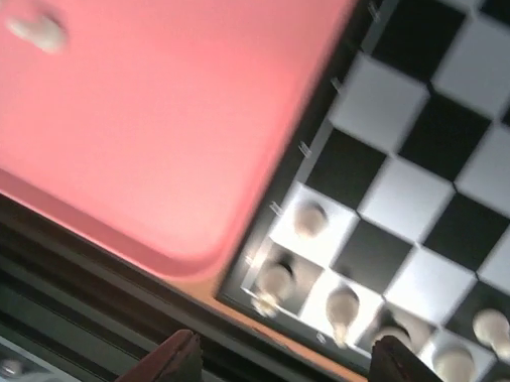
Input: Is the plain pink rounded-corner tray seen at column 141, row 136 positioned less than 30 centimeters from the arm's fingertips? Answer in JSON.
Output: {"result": true}
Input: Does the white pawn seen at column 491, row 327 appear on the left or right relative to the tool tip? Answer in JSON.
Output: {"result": "right"}
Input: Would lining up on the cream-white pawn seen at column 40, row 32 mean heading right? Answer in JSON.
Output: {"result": false}
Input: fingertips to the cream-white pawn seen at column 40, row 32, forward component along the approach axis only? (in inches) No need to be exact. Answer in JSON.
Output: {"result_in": 6}
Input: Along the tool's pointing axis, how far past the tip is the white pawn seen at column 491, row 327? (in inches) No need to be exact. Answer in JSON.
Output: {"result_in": 3}
